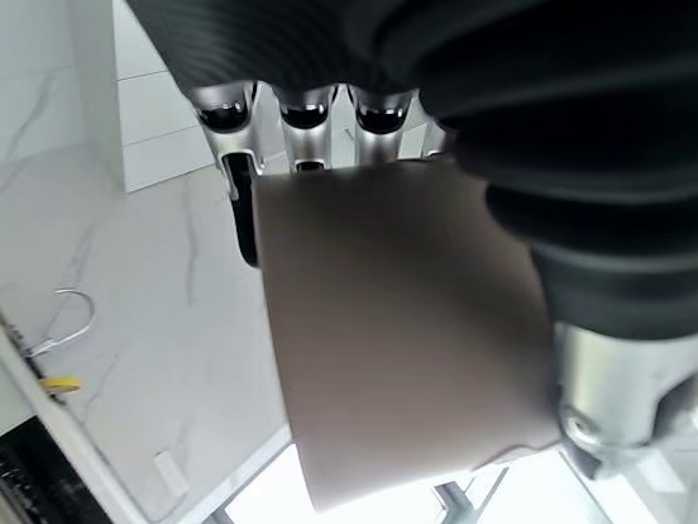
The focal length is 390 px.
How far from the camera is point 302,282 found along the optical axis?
3.72 inches

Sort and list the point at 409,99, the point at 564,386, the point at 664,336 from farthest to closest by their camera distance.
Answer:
the point at 409,99 > the point at 564,386 > the point at 664,336

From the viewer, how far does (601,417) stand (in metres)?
0.07

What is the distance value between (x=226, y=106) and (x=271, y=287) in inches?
2.22

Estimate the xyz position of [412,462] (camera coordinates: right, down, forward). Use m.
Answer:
(0.014, 0.045, 0.086)

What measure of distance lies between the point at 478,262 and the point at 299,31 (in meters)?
0.06

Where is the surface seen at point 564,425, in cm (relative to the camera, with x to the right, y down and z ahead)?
(4.7, 3.5, 8.1)

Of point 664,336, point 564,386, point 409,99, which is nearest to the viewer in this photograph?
point 664,336

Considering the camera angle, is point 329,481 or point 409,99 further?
point 409,99

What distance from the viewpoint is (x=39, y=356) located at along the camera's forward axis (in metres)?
1.35

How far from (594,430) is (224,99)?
0.12m

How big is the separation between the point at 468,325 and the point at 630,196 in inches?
1.96

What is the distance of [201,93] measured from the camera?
0.353 ft

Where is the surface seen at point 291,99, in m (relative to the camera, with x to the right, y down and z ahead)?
(-0.016, -0.046, 0.117)

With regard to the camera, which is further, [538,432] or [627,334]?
[538,432]

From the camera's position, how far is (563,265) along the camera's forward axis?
0.06 m

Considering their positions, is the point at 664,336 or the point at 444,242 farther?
the point at 444,242

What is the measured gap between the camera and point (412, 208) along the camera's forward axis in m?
0.11

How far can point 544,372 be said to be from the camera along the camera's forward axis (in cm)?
8.6

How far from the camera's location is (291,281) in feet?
0.31

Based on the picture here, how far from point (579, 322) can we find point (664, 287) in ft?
0.05

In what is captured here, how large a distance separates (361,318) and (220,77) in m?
0.07

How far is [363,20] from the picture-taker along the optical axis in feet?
0.21
